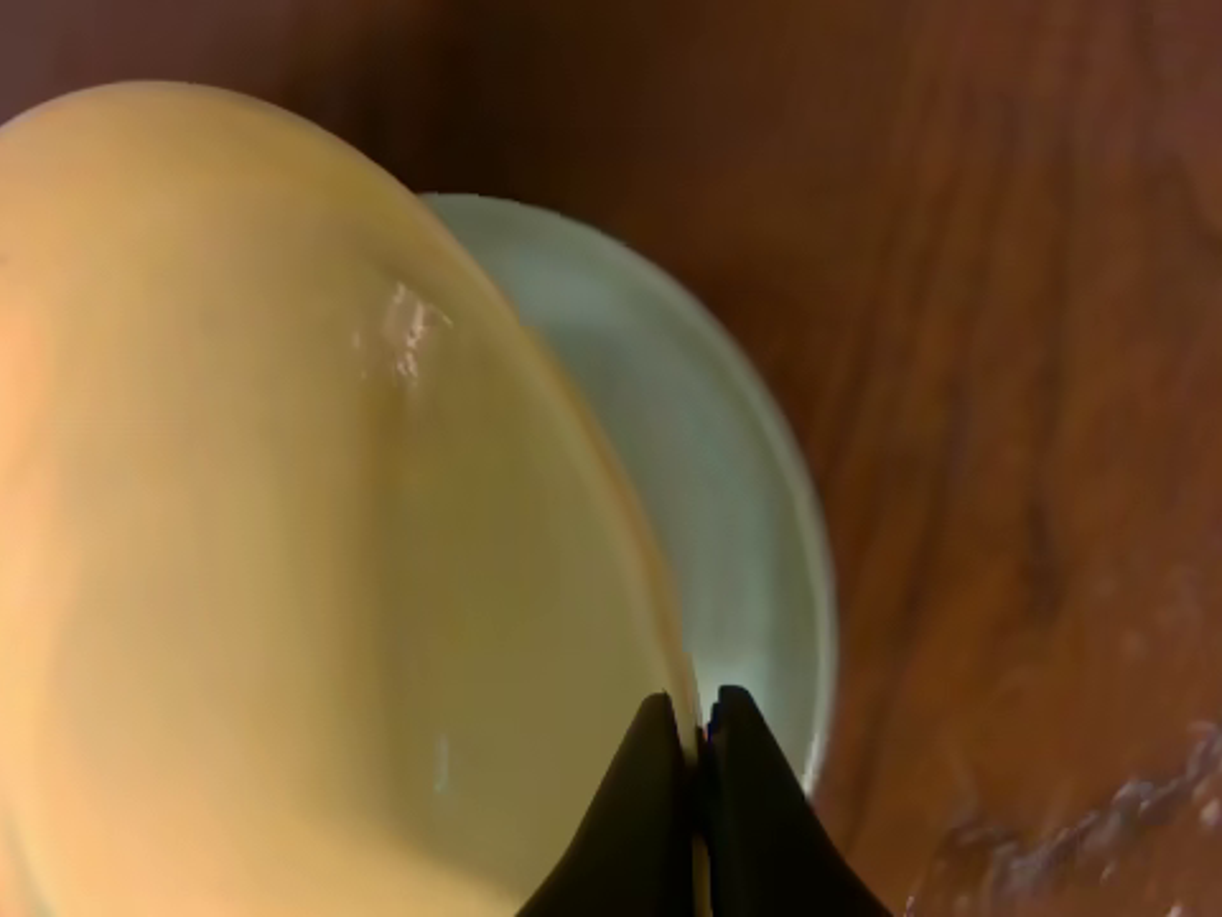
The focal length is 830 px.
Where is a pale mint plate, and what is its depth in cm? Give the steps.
Pixel: (658, 368)
Opposite edges: (550, 212), (828, 718)
Span in pixels = √((828 - 550)² + (718 - 212)²) = 577 px
Actual span ≈ 12.2 cm
Depth = focal length · actual span / span in pixels = 830 · 12.2 / 577 = 17.5 cm
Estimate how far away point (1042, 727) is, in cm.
16.0
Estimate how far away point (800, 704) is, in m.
0.167
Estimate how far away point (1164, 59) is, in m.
0.165
